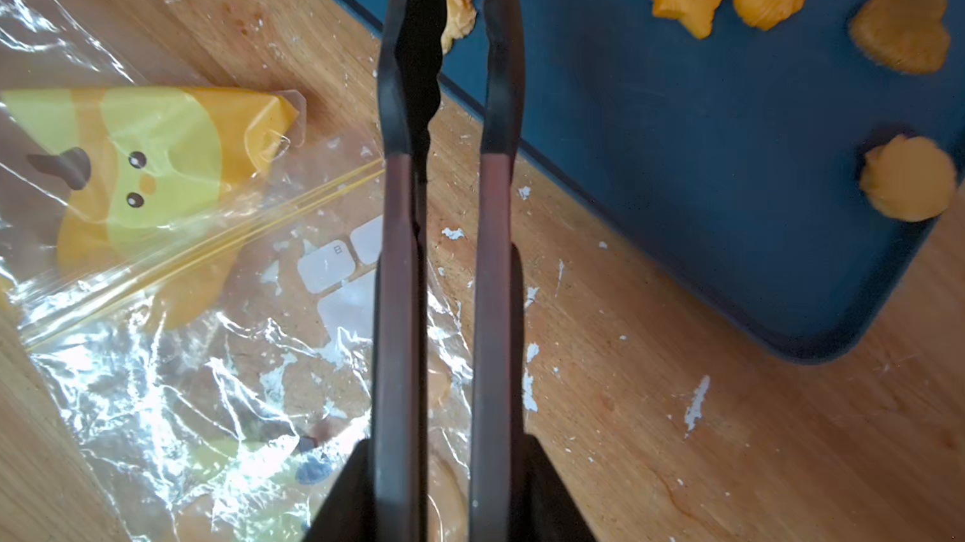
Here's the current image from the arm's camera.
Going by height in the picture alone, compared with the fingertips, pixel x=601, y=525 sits lower.
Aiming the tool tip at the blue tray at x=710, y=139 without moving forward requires 0.142 metres right and 0.018 metres up.
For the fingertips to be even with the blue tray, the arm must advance 0.166 metres.
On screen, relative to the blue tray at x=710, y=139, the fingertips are lower.
